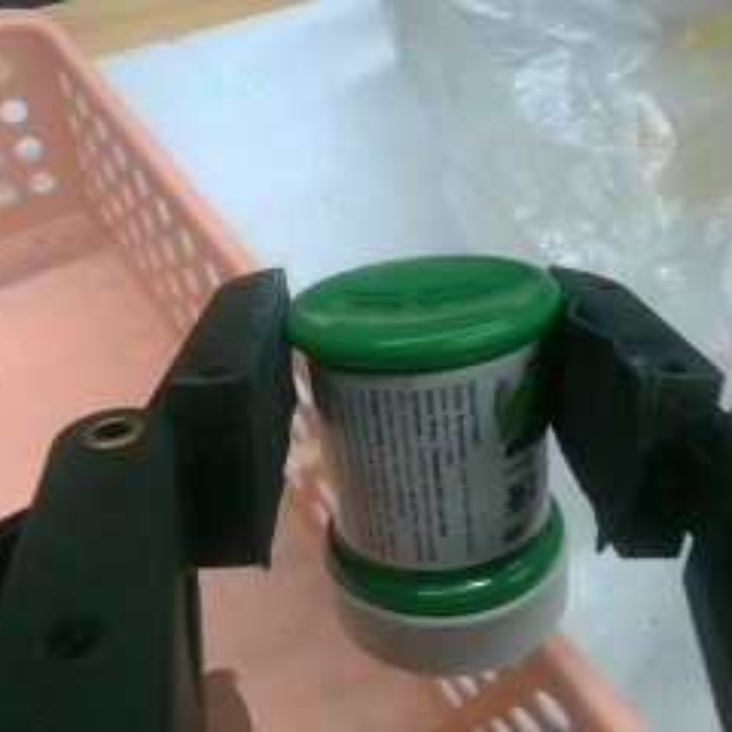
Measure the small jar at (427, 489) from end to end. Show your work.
Real span ≈ 6.0 cm
Edges: (422, 257), (431, 672)
Span in the image = √((431 − 422)² + (672 − 257)²) = 415 px
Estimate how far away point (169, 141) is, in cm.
31.6
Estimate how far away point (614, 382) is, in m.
0.075
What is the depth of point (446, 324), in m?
0.081
